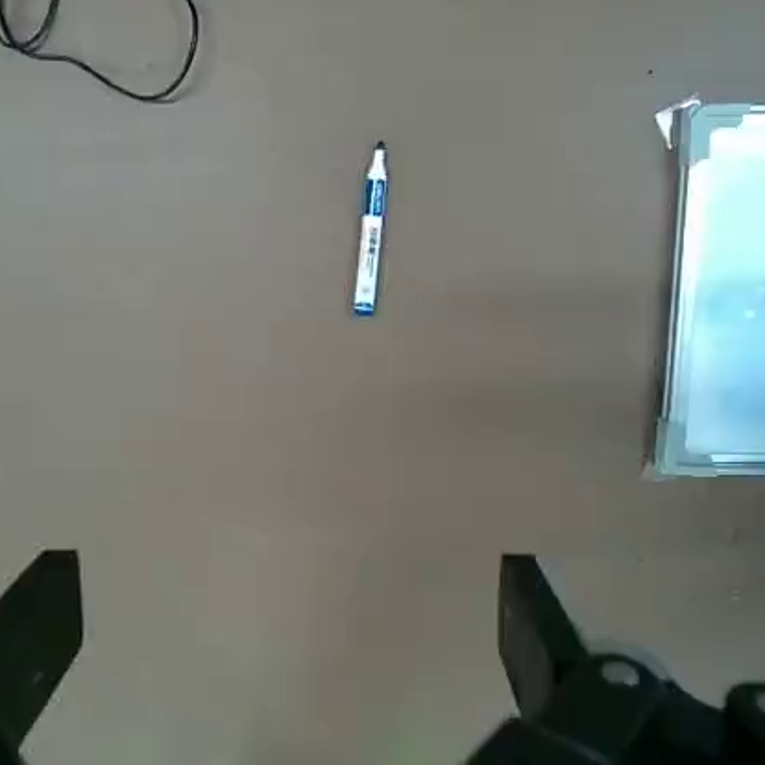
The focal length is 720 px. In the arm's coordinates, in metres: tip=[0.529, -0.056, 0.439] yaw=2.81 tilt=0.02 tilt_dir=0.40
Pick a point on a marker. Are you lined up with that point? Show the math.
Marker: pixel (376, 178)
Going straight down, the gripper lands at: (339, 318)
Offset right in the picture ≈ 0.029 m
Offset up in the picture ≈ 0.112 m
Picture right, in the arm's axes = (cos(yaw), sin(yaw)) = (cos(2.81), sin(2.81)) = (-0.946, 0.326)
Picture up, in the arm's axes = (-sin(yaw), cos(yaw)) = (-0.326, -0.946)
Move = offset right × picture right + offset up × picture up = 0.029 × (-0.946, 0.326) + 0.112 × (-0.326, -0.946) = (-0.064, -0.096) m
New position = tip + move = (0.529, -0.056) + (-0.064, -0.096) = (0.465, -0.152) m
Length of the move = √((-0.064)² + (-0.096)²) = 0.115 m
Lined up (within 0.02 m)? 0.115 ≥ 0.02, so no
